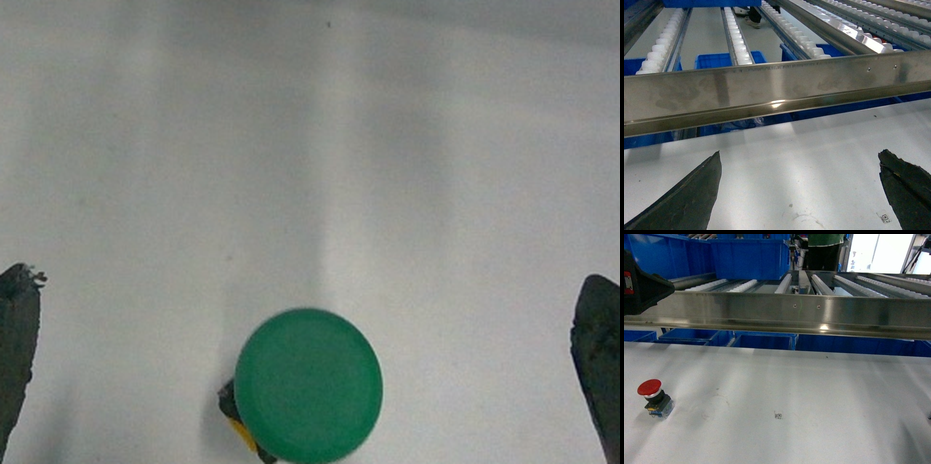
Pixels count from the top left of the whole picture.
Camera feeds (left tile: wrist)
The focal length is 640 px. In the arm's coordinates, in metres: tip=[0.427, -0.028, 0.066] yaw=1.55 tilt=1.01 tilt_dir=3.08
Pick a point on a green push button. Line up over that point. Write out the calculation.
Green push button: pixel (308, 384)
Spot straight below the gripper: (262, 353)
Error right in the picture: about 0.011 m
Error up in the picture: about -0.007 m
Picture right, in the arm's axes = (cos(yaw), sin(yaw)) = (cos(1.55), sin(1.55)) = (0.021, 1.000)
Picture up, in the arm's axes = (-sin(yaw), cos(yaw)) = (-1.000, 0.021)
Move = error right * picture right + error up * picture up = 0.011 * (0.021, 1.000) + (-0.007) * (-1.000, 0.021) = (0.007, 0.011) m
Target = tip + move = (0.427, -0.028) + (0.007, 0.011) = (0.434, -0.017) m
Length of the move = sqrt(0.007^2 + 0.011^2) = 0.013 m
Lined up already (within 0.02 m)? 0.013 < 0.02, so yes
